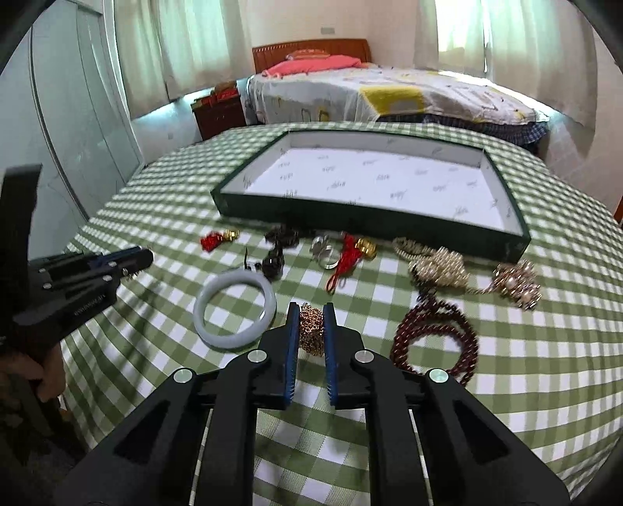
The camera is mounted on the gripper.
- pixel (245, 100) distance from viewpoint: 206.3 cm
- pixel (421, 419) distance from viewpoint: 5.8 cm
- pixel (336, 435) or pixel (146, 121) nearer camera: Pixel (336, 435)
